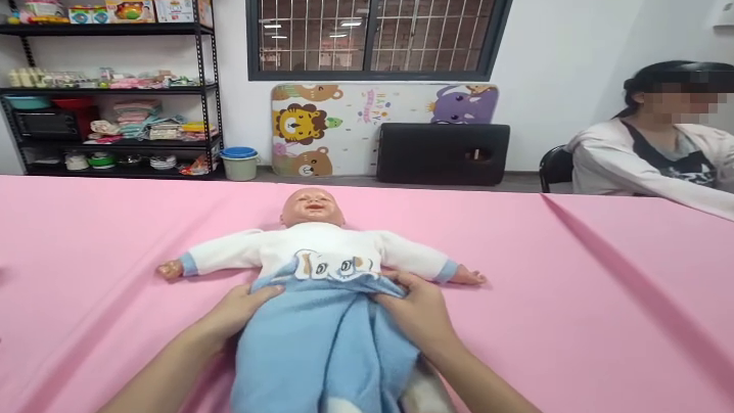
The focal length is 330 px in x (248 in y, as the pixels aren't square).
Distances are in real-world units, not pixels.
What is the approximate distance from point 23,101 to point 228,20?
5.549ft

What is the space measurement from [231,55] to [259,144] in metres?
0.836

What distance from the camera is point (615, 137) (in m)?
1.299

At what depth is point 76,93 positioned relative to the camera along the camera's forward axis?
5.483 ft

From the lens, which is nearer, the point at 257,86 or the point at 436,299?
the point at 436,299

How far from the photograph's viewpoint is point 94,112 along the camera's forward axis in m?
1.879

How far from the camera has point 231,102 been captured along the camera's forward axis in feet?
6.611

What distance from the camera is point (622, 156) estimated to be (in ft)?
4.077

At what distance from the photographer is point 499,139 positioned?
9.100 feet

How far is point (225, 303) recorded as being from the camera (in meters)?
0.389

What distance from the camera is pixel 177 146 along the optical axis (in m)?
2.039

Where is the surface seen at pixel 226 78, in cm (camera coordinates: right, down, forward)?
(-92.3, -114.1, 190.9)

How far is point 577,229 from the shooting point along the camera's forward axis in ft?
2.716

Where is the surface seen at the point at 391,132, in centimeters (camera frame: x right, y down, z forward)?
(18.0, -73.9, 251.7)

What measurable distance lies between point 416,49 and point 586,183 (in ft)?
6.174

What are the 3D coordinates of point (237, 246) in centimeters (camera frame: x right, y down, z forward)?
(-20.5, 8.8, 51.6)

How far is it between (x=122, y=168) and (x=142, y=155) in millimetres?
209

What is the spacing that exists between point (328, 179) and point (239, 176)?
69.4cm

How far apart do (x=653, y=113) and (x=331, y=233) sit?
122.3 centimetres
